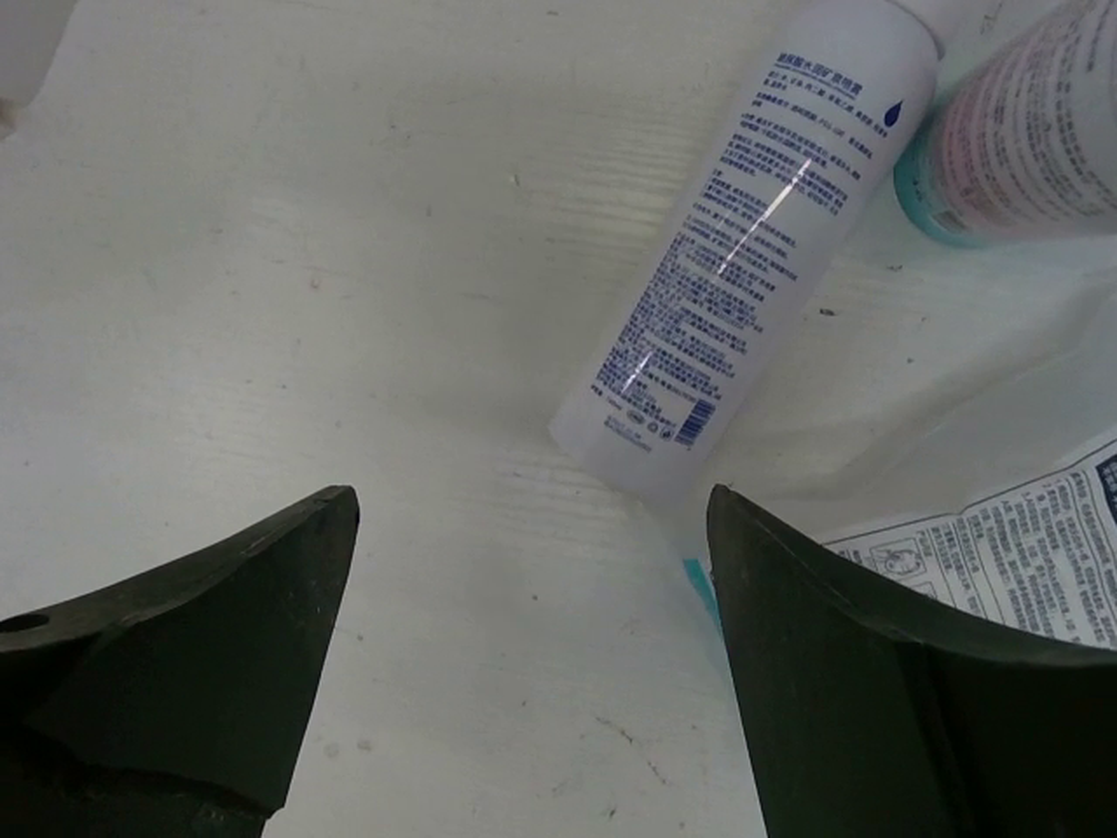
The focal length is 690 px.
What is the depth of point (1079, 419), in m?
0.17
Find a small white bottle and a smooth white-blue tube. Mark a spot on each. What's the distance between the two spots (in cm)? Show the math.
Small white bottle: at (1030, 123), depth ~ 11.3 cm
Smooth white-blue tube: at (751, 245), depth ~ 16.1 cm
Offset across the image ~ 3.5 cm
Depth offset = 16.1 - 11.3 = 4.8 cm
Distance = sqrt(offset across the image**2 + depth offset**2) = sqrt(3.5**2 + 4.8**2) = 5.9 cm
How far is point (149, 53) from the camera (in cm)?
22.4
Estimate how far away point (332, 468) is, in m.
0.24
